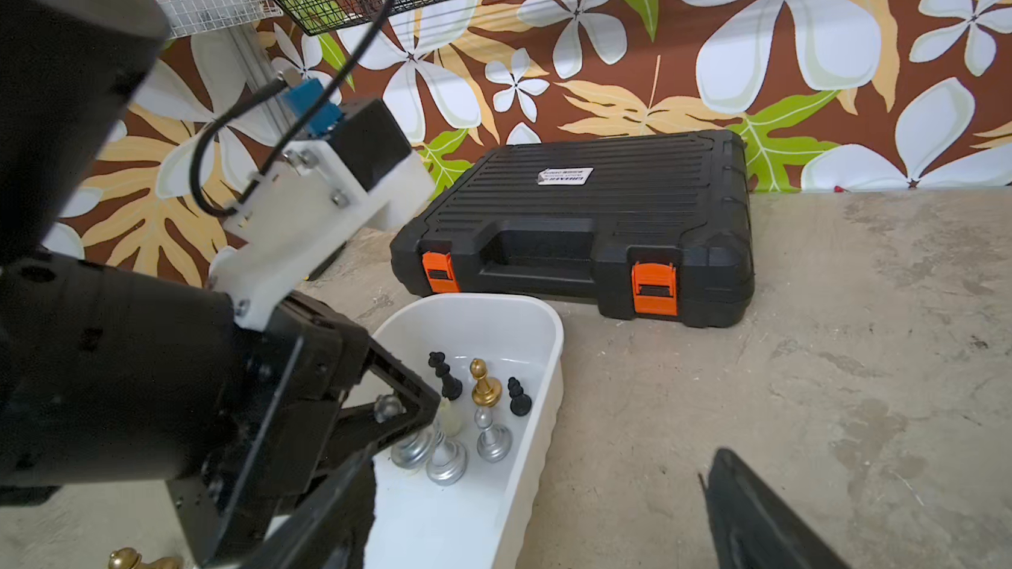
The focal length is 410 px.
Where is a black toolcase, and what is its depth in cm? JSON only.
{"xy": [631, 236], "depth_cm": 35.4}
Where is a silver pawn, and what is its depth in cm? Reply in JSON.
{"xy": [495, 442], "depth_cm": 29.7}
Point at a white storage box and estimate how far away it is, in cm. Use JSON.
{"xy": [446, 533], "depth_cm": 26.3}
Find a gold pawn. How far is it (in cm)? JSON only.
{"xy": [487, 392], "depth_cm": 33.2}
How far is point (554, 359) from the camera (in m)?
0.276
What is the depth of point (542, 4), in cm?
53.1
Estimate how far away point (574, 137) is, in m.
0.612
